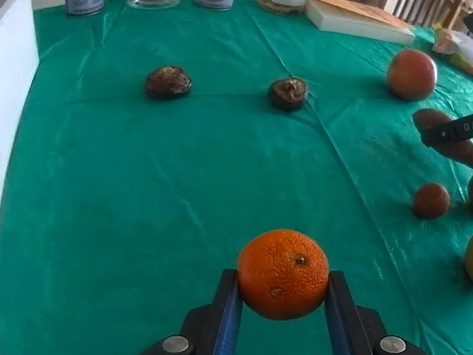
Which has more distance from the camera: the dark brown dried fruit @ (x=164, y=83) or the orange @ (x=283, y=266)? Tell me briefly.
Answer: the dark brown dried fruit
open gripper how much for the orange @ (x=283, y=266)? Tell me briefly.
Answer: The orange @ (x=283, y=266): about 1.3 in.
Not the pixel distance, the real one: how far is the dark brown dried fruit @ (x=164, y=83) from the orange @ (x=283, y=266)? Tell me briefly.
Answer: About 9.4 in, straight-line.
